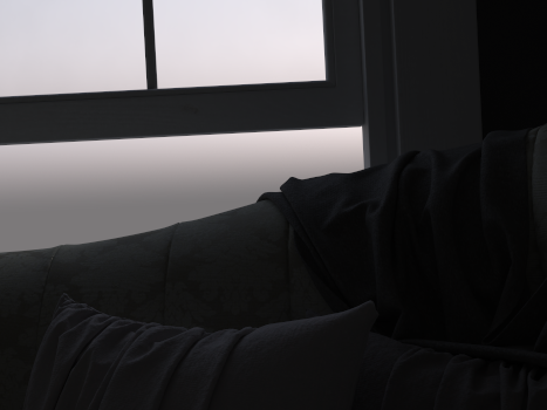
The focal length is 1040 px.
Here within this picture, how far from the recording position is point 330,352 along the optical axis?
133 cm

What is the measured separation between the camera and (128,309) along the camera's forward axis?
1.68 metres

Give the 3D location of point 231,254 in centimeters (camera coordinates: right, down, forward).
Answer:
(-7, 8, 172)

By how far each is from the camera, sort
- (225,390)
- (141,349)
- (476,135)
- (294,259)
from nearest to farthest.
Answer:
(225,390), (141,349), (294,259), (476,135)

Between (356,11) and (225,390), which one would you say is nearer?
(225,390)

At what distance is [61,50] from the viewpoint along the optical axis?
231 centimetres

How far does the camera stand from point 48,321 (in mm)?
1682

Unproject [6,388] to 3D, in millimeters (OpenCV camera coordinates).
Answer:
(-426, 292, 1635)

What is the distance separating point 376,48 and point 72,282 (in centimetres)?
90

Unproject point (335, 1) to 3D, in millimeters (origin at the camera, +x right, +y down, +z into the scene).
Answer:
(136, -448, 2312)

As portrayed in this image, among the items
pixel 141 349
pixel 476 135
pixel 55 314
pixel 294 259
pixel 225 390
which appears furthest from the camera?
pixel 476 135

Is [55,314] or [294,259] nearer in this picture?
[55,314]

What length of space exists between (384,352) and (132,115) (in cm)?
105

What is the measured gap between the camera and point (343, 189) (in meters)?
1.75

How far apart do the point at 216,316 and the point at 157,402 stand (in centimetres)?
34

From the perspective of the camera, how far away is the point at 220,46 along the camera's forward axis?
2.33 meters

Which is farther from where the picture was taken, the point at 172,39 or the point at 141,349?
the point at 172,39

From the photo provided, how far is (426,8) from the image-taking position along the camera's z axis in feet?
7.35

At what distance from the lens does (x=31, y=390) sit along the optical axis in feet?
4.93

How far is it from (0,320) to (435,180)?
739 millimetres

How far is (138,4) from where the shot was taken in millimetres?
2319

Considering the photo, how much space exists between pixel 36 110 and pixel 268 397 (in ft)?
3.91

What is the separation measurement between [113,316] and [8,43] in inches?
39.1
